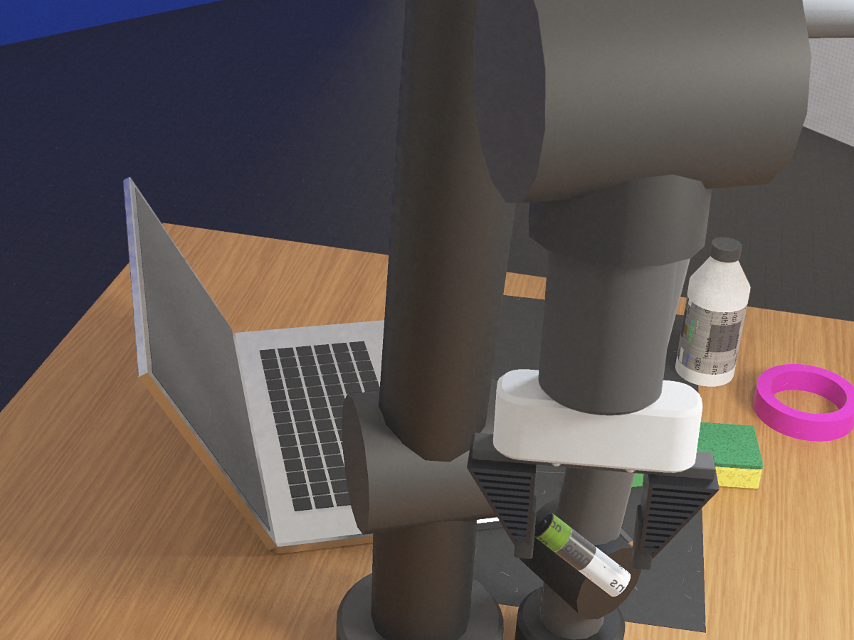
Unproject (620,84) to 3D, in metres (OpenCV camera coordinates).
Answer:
(0.073, -0.088, 0.502)

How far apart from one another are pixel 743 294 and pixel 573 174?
0.87 m

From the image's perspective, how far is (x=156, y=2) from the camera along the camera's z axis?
4648 mm

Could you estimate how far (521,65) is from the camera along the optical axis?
1.709 ft

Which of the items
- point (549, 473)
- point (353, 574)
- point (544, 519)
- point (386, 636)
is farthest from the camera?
point (549, 473)

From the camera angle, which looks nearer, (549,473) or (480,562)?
(480,562)

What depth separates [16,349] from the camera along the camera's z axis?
2843 mm

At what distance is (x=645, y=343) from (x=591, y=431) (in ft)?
0.17

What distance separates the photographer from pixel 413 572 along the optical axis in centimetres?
97.4

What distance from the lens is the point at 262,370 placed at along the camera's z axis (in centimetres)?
137.0

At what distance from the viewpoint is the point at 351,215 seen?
3430 millimetres

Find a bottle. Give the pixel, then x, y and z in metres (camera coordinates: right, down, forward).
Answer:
[714,317], at (0.290, -0.003, 1.357)

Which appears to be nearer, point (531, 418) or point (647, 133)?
point (647, 133)

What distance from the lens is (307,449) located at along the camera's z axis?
126.0 cm

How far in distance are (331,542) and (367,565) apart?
0.04 metres

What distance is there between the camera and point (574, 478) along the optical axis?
97.2 cm

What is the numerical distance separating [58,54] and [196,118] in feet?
2.27

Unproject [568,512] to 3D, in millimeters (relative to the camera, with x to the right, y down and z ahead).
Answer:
(104, 141, 984)
